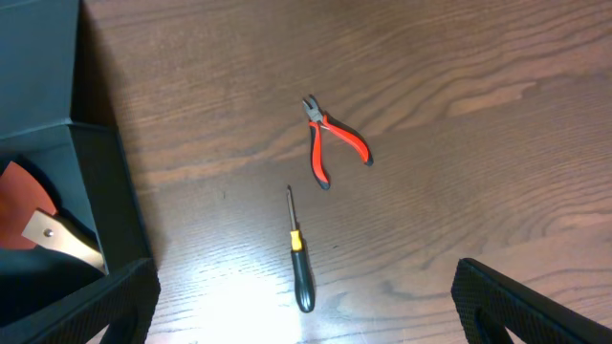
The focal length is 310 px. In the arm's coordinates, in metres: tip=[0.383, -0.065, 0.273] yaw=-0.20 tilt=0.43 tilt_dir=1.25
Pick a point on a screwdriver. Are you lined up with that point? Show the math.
Screwdriver: at (304, 286)
Where the gripper would land: (291, 199)
Error right in the image: about 0.016 m
Error up in the image: about -0.103 m
Image right, in the arm's axes = (cos(yaw), sin(yaw)) = (cos(-0.20), sin(-0.20)) = (0.980, -0.199)
Image up, in the arm's axes = (-sin(yaw), cos(yaw)) = (0.199, 0.980)
Move = error right * image right + error up * image up = 0.016 * (0.980, -0.199) + (-0.103) * (0.199, 0.980) = (-0.005, -0.104) m
New position = tip + move = (0.383, -0.065) + (-0.005, -0.104) = (0.378, -0.169) m
Distance to move = sqrt((-0.005)^2 + (-0.104)^2) = 0.104 m
Lined up (within 0.02 m)? 0.104 >= 0.02, so no
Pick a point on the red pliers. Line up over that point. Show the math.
Red pliers: at (321, 120)
Where the gripper would land: (291, 199)
Error right in the image: about 0.034 m
Error up in the image: about 0.094 m
Image right, in the arm's axes = (cos(yaw), sin(yaw)) = (cos(-0.20), sin(-0.20)) = (0.980, -0.199)
Image up, in the arm's axes = (-sin(yaw), cos(yaw)) = (0.199, 0.980)
Move = error right * image right + error up * image up = 0.034 * (0.980, -0.199) + 0.094 * (0.199, 0.980) = (0.052, 0.085) m
New position = tip + move = (0.383, -0.065) + (0.052, 0.085) = (0.435, 0.020) m
Distance to move = sqrt(0.052^2 + 0.085^2) = 0.100 m
Lined up to begin with (within 0.02 m)? 0.100 >= 0.02, so no
